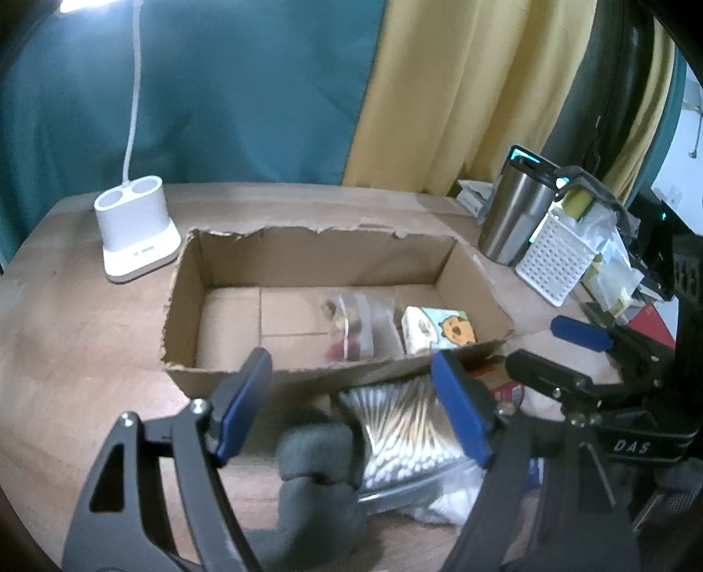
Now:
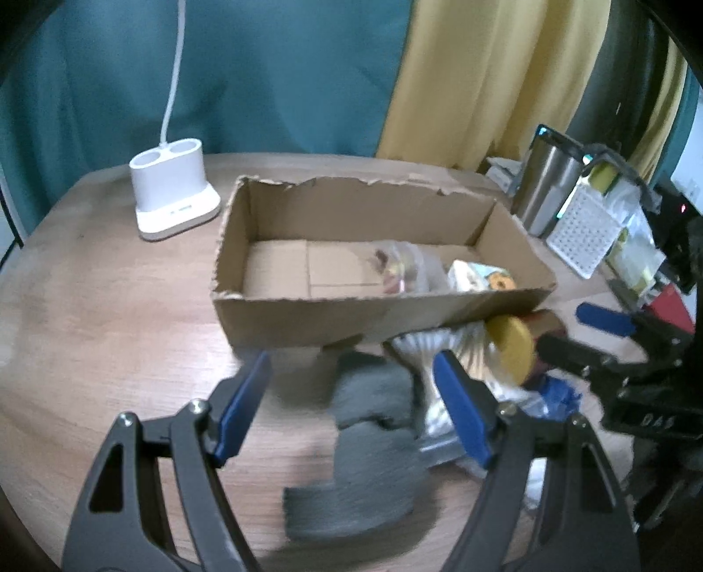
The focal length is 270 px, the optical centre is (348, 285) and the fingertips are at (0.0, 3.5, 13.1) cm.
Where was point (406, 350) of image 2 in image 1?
[350, 404]
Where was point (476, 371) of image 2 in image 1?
[417, 428]
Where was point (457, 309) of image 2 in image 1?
[399, 369]
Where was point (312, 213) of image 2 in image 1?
[264, 262]
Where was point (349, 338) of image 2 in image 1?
[295, 393]
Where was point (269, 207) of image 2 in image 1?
[221, 257]
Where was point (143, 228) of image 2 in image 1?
[109, 270]
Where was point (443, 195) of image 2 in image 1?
[398, 238]
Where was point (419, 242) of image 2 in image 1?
[375, 284]
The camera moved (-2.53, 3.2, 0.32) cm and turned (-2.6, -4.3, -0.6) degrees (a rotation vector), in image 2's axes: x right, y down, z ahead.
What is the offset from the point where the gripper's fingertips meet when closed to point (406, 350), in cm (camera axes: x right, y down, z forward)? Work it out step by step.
Same point in image 1: (350, 404)
Lens distortion: too large to triangulate
Depth: about 17.5 cm
Right of the camera: about 3.9 cm
Down from the camera: about 4.4 cm
Offset = (right, down, depth) - fingertips = (3.9, 4.4, 17.5) - (0.0, 3.5, 13.1) = (3.9, 0.9, 4.4) cm
If I closed now, would that point be between the fingertips? no
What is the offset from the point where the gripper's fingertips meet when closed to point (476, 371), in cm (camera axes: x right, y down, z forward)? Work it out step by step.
Same point in image 1: (417, 428)
Lens distortion: too large to triangulate
Depth: about 14.9 cm
Right of the camera: about 8.0 cm
Down from the camera: about 5.4 cm
Offset = (right, down, depth) - fingertips = (8.0, 5.4, 14.9) - (0.0, 3.5, 13.1) = (8.0, 1.9, 1.8) cm
If I closed now, would that point be between the fingertips? no
